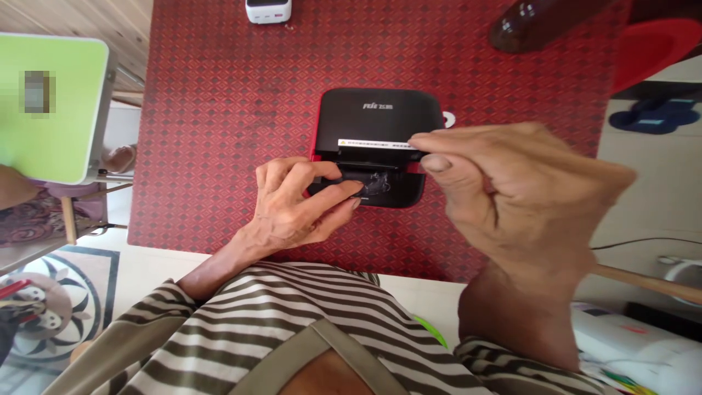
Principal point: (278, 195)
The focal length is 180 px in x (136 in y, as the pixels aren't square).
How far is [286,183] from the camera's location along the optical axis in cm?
14.9

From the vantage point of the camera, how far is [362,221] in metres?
0.289

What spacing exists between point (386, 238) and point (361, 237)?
0.134 ft

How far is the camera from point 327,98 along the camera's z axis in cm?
18.9

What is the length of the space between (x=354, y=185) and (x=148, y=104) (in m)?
0.399

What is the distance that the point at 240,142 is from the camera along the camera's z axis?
0.303m

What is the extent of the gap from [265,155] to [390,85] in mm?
249

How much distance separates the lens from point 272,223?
0.538 ft

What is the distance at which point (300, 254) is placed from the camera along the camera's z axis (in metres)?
0.296

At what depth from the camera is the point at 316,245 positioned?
0.295 meters

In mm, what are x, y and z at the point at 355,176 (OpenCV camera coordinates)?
(83, -28, 191)

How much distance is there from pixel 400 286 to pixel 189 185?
1338 millimetres

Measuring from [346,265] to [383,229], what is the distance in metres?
0.099

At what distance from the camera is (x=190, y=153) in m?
0.313

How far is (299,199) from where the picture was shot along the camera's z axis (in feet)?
0.515

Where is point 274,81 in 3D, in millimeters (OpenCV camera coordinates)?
(-8, -254, 295)

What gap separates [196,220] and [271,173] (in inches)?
9.02

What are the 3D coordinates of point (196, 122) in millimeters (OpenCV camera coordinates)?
(-145, -169, 310)
